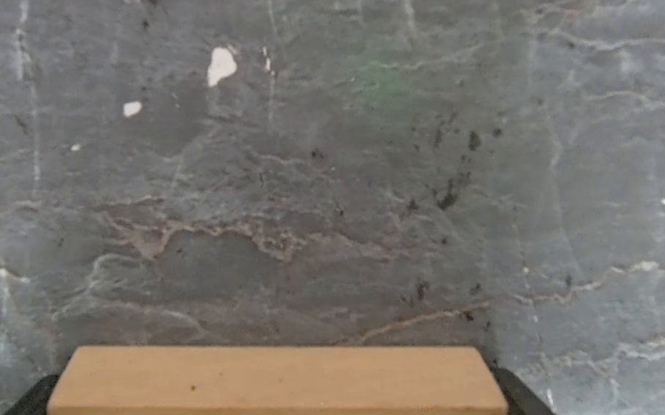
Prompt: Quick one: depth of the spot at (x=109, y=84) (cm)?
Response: 7.6 centimetres

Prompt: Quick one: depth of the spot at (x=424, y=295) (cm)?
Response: 9.8 centimetres

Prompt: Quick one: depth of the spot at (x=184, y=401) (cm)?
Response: 8.4 centimetres

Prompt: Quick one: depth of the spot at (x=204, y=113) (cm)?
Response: 8.0 centimetres

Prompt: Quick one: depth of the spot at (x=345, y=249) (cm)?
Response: 9.2 centimetres

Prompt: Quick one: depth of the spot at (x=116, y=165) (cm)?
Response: 8.2 centimetres

